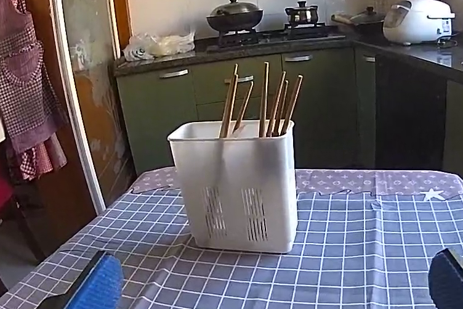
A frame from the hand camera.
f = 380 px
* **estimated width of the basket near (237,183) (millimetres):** 142
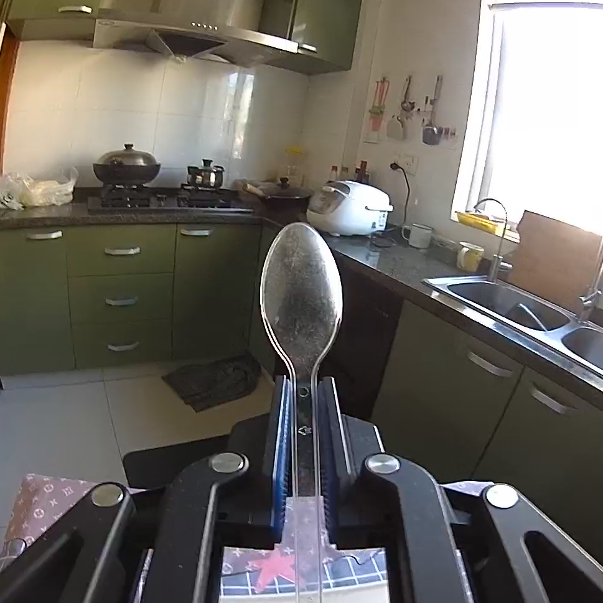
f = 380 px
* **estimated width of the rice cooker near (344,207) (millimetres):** 213
